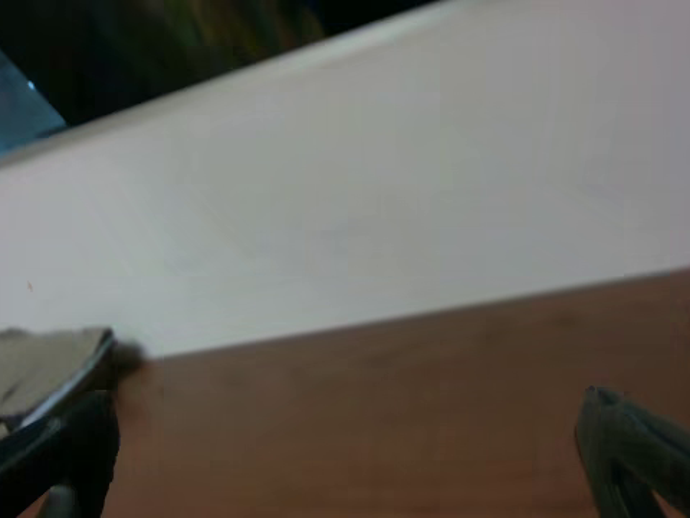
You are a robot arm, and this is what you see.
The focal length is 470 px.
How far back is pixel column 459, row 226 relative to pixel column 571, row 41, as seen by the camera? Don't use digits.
four inches
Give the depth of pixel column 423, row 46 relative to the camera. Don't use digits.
twenty-one inches
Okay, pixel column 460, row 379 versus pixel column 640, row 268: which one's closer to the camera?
pixel column 460, row 379
